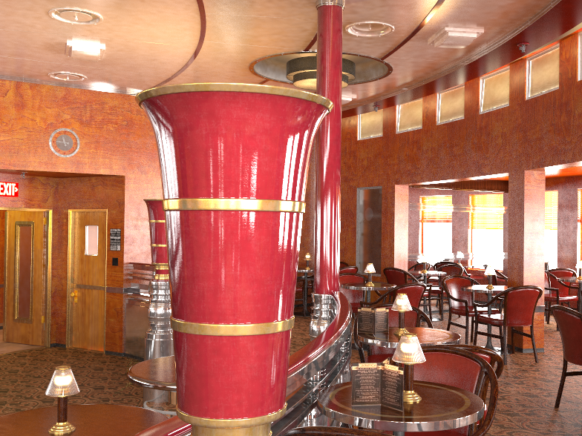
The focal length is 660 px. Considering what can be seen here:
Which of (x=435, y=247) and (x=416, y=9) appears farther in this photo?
(x=435, y=247)

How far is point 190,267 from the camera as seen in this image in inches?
47.8

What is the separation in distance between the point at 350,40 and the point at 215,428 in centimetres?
564

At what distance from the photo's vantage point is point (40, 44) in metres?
6.84

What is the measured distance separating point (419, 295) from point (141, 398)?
3.07 meters

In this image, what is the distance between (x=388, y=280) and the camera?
9.62 meters

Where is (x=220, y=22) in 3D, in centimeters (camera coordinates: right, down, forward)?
(-63, -175, 594)

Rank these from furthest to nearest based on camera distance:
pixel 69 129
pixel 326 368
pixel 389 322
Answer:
pixel 69 129 → pixel 389 322 → pixel 326 368

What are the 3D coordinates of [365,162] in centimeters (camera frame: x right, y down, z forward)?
(122, -92, 1074)

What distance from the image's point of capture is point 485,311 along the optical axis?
24.5 feet

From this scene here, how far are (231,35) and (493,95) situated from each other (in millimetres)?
3505

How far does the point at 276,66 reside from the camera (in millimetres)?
8144

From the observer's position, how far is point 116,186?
912cm

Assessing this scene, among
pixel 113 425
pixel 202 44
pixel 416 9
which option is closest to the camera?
pixel 113 425

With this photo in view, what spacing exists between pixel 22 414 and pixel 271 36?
14.5 feet

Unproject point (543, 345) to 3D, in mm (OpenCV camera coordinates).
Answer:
(2849, 1439, 7314)

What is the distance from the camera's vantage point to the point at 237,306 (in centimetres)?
120

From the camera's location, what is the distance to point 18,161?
8.38 meters

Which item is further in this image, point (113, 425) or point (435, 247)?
point (435, 247)

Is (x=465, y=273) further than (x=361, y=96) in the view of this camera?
Yes

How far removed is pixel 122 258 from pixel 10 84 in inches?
102

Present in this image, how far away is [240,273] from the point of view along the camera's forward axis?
120 cm

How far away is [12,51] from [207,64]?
2.03 metres
